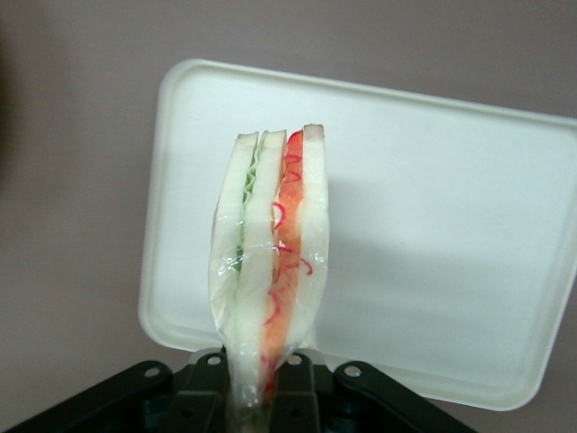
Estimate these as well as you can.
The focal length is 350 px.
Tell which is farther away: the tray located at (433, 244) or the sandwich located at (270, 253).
The tray.
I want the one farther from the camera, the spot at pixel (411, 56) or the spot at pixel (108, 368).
The spot at pixel (108, 368).
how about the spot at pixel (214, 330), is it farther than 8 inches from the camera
Yes.
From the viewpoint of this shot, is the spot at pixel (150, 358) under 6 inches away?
No.
